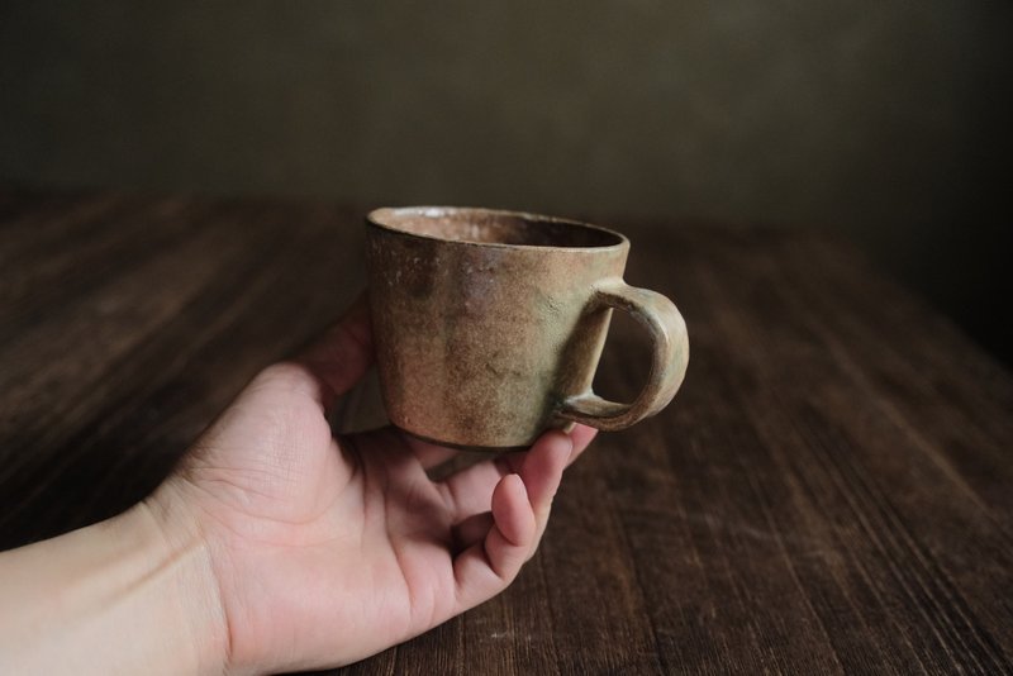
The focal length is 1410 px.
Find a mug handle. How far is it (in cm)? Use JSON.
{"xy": [660, 360], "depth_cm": 46.5}
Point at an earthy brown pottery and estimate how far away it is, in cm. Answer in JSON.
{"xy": [507, 324], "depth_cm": 47.5}
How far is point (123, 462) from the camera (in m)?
0.572
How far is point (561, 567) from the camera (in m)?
0.518
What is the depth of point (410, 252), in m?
0.476
